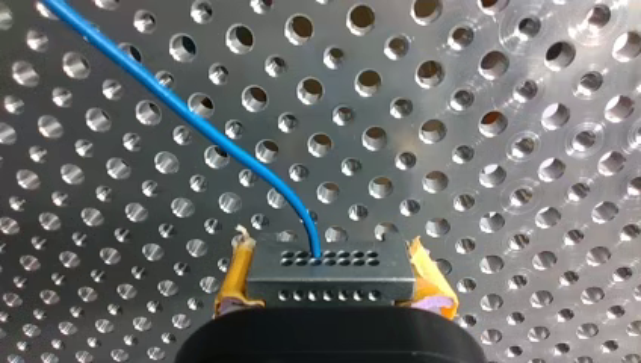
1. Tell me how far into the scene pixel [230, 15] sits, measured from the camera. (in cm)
14.8
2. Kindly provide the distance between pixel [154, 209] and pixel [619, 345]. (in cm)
20.8
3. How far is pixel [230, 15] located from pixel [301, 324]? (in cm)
10.9
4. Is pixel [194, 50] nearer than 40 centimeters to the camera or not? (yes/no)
Yes
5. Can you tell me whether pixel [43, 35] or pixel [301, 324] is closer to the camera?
pixel [301, 324]
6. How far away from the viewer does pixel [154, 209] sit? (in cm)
18.7
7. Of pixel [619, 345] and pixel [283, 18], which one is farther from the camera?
pixel [619, 345]
